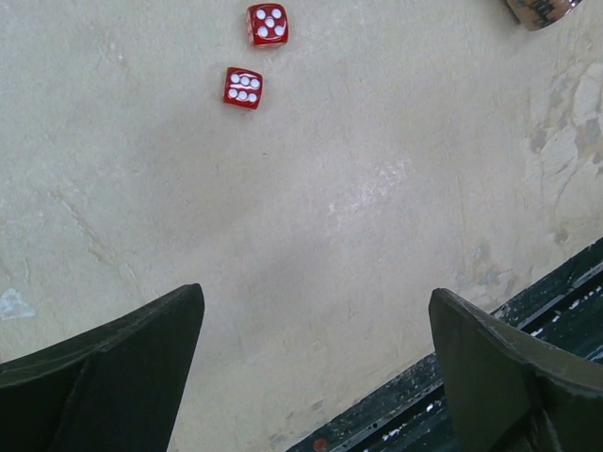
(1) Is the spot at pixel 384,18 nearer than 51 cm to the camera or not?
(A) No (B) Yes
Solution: B
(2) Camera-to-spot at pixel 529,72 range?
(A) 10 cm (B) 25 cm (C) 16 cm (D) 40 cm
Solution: B
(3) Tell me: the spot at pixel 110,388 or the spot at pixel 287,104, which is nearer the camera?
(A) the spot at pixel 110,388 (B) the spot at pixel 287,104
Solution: A
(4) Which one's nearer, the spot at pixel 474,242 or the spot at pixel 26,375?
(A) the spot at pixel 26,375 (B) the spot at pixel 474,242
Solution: A
